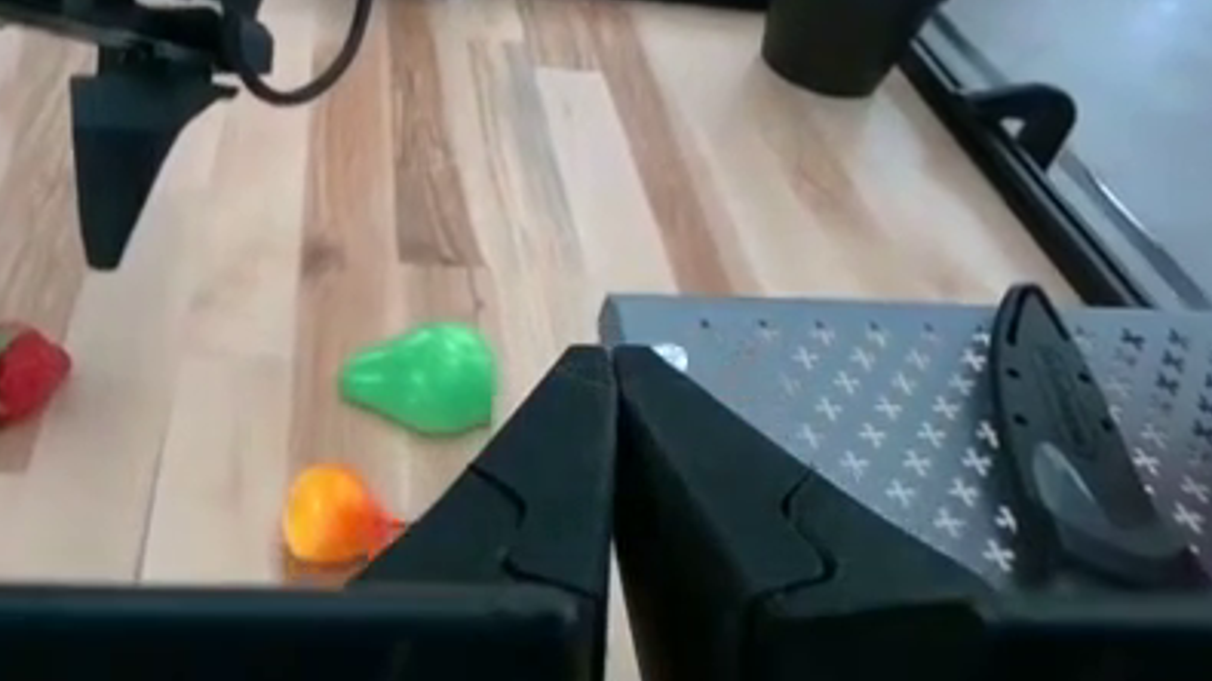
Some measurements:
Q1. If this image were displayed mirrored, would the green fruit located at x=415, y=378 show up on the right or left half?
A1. right

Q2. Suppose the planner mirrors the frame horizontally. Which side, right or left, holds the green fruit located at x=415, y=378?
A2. right

